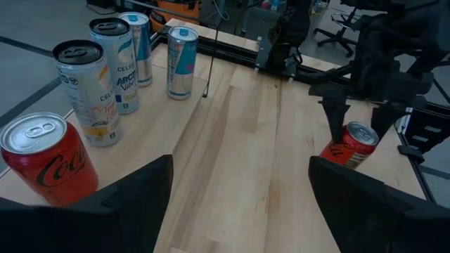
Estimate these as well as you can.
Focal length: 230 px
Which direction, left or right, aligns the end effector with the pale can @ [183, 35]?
My answer: left.
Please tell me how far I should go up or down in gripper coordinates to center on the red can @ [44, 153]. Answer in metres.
Move the gripper 0.040 metres down.
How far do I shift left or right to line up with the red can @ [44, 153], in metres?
0.184 metres left, more or less.
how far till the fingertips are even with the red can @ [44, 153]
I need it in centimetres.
That'd be 9.7 centimetres.
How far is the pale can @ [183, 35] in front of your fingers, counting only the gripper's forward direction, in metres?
About 0.327 metres, forward only.
